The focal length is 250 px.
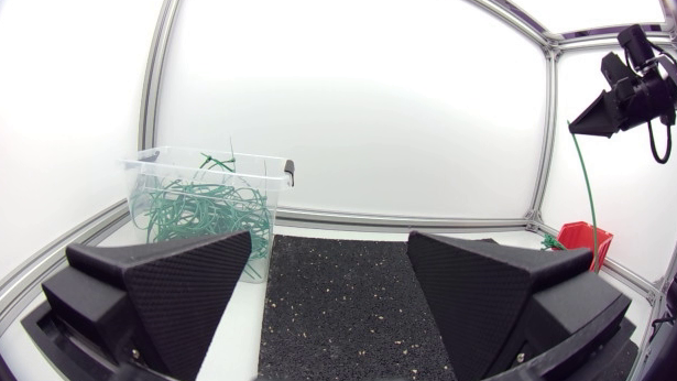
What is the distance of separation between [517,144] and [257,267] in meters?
0.90

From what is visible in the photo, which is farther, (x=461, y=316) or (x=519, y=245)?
(x=519, y=245)

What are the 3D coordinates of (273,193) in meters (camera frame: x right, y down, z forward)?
(-0.082, 0.004, 0.308)

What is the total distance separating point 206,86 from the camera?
51.8 centimetres

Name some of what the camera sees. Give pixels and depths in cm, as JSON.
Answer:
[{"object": "bin", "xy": [208, 202], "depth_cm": 30.1}]

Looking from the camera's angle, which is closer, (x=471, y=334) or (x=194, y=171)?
(x=471, y=334)

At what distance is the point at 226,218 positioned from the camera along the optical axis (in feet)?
1.03

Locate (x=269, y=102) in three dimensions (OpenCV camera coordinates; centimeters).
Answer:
(-16.7, -21.0, 56.0)

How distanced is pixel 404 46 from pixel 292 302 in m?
0.64

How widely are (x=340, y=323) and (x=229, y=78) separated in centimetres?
56.8

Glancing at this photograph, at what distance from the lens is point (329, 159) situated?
62.4 cm

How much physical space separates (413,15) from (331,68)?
0.29m

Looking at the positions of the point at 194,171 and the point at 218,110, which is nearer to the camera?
the point at 194,171

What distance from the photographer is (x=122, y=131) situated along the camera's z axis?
1.307 feet

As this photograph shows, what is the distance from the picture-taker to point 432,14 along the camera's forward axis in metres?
0.56

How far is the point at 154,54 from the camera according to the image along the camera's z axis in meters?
0.42

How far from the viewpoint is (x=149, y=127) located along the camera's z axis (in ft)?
1.57

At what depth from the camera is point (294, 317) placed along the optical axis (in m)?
0.29
